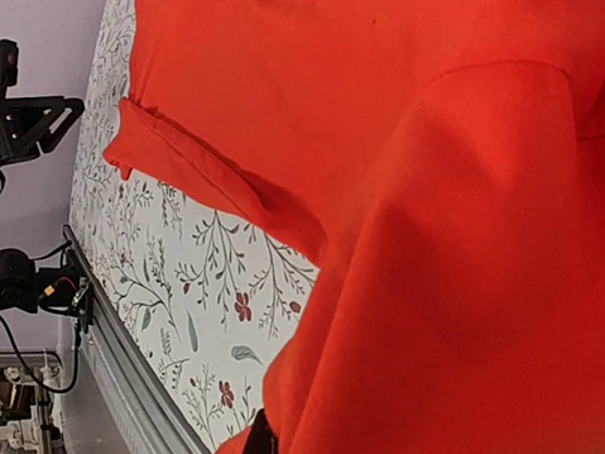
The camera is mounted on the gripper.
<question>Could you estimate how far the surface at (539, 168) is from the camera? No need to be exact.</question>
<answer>0.09 metres</answer>
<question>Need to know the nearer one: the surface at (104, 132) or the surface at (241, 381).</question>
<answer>the surface at (241, 381)</answer>
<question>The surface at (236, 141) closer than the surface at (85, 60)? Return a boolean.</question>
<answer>true</answer>
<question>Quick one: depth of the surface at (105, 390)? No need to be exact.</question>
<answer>0.49 metres</answer>
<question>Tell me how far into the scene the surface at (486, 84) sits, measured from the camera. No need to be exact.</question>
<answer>0.10 metres</answer>
